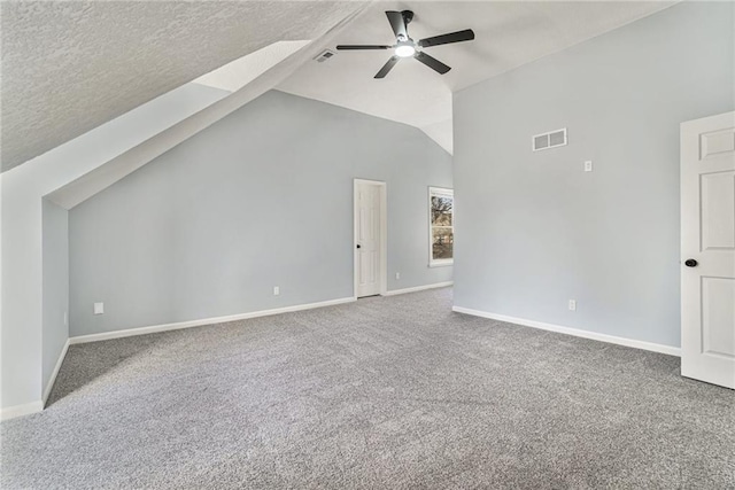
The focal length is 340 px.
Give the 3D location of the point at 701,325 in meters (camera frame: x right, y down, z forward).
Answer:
(2.48, 0.60, 2.55)

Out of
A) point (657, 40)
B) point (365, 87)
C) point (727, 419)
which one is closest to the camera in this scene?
point (727, 419)

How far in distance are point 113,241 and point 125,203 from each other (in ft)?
1.42

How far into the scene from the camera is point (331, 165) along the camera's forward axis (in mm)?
5398

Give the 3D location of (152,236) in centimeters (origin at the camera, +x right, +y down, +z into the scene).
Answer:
(-248, -9, 395)

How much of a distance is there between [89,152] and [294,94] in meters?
3.11

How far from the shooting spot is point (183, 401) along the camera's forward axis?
2.31 metres

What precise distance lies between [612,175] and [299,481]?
3702 millimetres

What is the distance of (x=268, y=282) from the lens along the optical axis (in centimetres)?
475

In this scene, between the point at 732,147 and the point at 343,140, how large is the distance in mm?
4416

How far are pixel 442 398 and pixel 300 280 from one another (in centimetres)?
320

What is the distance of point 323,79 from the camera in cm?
444

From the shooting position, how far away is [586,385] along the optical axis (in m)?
2.48

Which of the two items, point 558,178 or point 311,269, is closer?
point 558,178

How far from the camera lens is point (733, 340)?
2.43 meters

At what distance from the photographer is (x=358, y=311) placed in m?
4.89

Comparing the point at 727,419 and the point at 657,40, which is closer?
the point at 727,419

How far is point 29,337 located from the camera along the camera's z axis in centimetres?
220

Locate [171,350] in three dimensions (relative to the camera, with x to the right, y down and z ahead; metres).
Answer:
(-1.90, 1.02, 3.33)

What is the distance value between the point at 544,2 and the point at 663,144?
1.62m

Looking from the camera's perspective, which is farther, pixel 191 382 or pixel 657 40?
pixel 657 40

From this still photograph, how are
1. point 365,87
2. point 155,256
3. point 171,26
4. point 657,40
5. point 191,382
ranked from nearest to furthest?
point 171,26
point 191,382
point 657,40
point 155,256
point 365,87

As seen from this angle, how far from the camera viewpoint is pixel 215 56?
1597 millimetres
